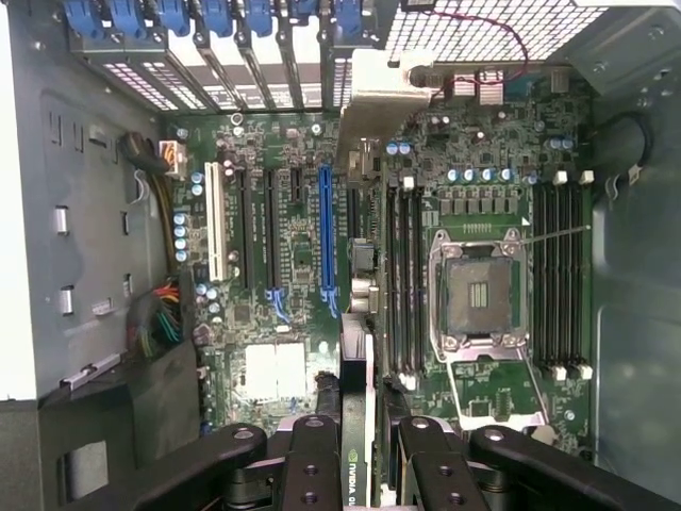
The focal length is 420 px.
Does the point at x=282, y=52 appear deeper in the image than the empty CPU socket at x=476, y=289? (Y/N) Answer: N
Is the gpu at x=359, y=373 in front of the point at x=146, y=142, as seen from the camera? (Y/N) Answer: Y
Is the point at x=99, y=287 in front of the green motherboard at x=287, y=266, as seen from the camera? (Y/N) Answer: Y
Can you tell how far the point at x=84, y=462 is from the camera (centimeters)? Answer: 19.1 cm
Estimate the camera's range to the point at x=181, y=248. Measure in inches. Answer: 12.2 in
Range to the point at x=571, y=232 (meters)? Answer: 0.320 m
